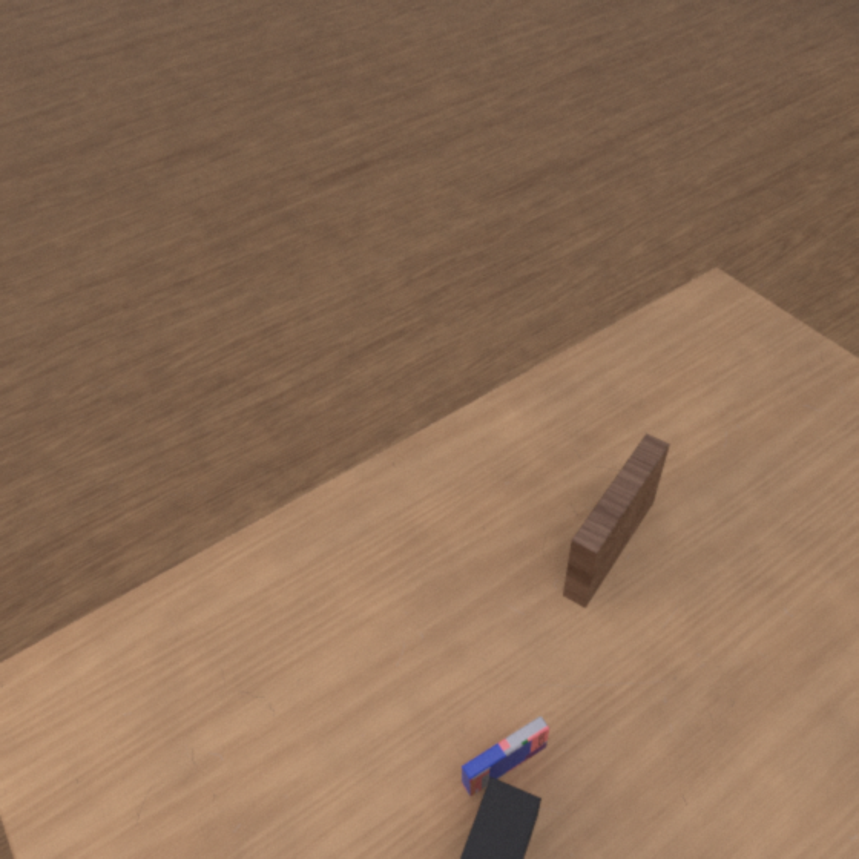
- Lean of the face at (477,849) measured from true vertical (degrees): 90
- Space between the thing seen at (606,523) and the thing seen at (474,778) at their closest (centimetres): 9.6
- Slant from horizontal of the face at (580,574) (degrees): 90
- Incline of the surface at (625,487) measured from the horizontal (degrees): 0
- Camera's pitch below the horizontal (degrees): 49
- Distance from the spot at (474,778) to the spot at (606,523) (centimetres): 17.4
